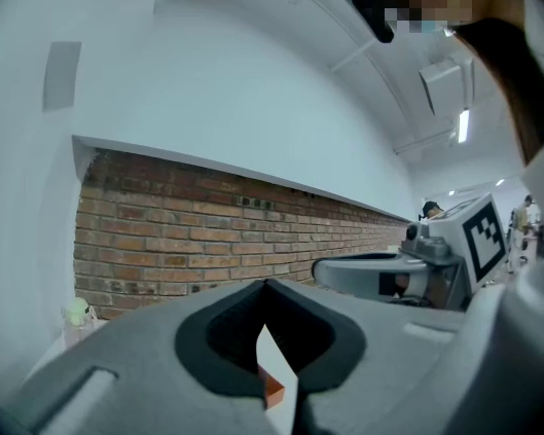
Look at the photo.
Camera-to-surface at (x=401, y=164) range, in centimeters? No need to be exact.
I'd estimate 302 cm.
If you stretched a string from the surface at (x=355, y=109) straight to the surface at (x=133, y=150), how long would it be, in centimeters? No need to be exact.
~228 cm
How long would a straight line from the surface at (x=349, y=129) to the surface at (x=396, y=175) be, in centimeters? No need to be exact.
It's about 183 cm.
In this picture, how far from the camera is the surface at (x=355, y=109), in centimeters? No need to be exact.
That's 160 cm.
Camera-to-surface at (x=396, y=175) range, in centimeters? No need to be exact.
Roughly 238 cm from the viewpoint.
What is the distance between the camera and the surface at (x=332, y=109), in centimeters? No need to be exact.
Looks like 121 cm.
Is the camera more than 57 cm away from the surface at (x=359, y=185)?
Yes
Estimate the distance from the camera to the surface at (x=349, y=129). Use centimeters. No need to be exact.
134 cm.
